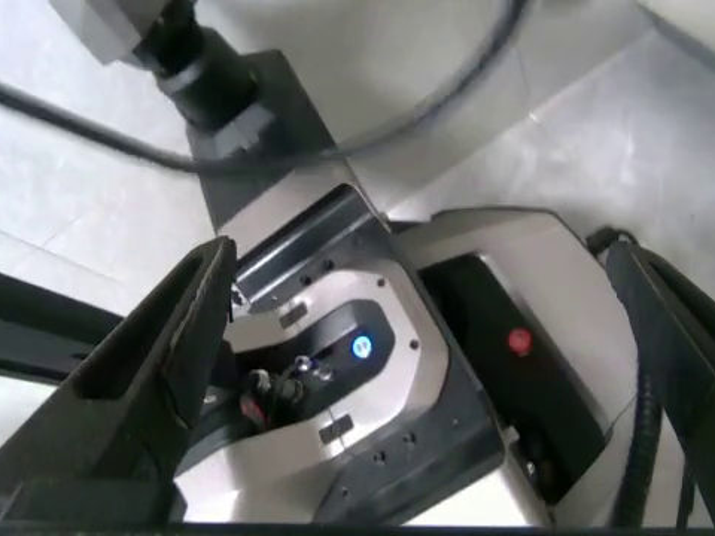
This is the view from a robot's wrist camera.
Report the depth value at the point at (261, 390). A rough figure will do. around 0.42 meters
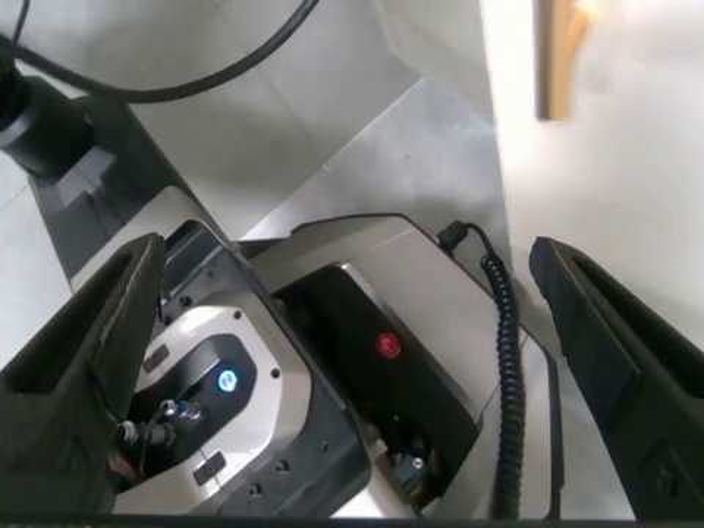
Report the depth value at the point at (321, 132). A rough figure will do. around 0.89 meters
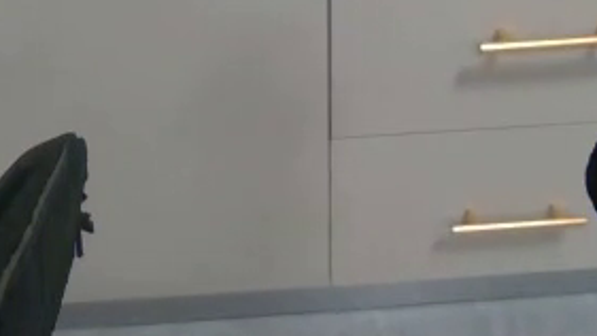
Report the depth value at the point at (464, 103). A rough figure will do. around 0.64 meters
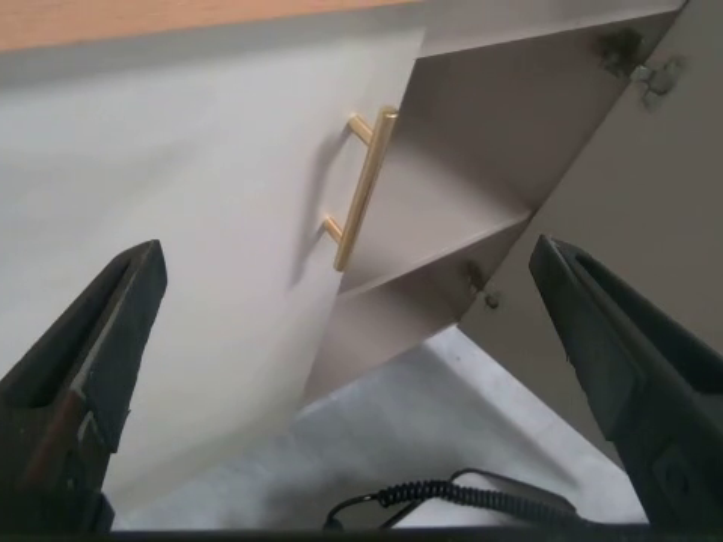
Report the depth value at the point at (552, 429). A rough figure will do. around 0.99 meters
